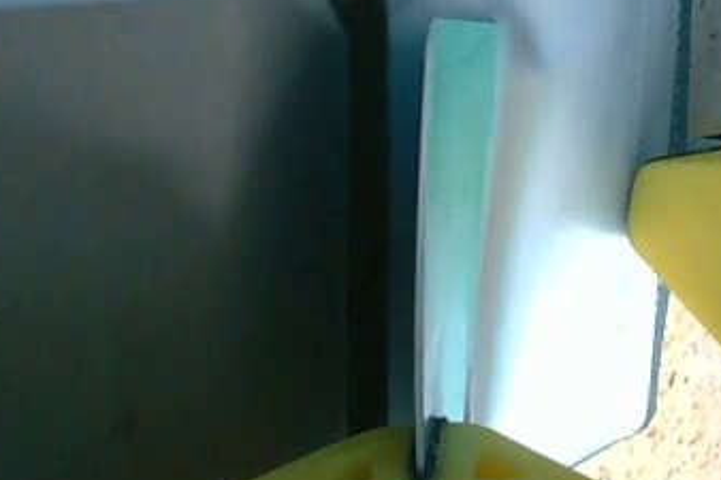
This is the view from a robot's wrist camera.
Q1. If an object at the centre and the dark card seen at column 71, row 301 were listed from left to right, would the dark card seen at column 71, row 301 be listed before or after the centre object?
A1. before

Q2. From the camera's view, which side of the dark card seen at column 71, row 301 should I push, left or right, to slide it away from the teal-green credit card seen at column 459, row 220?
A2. right

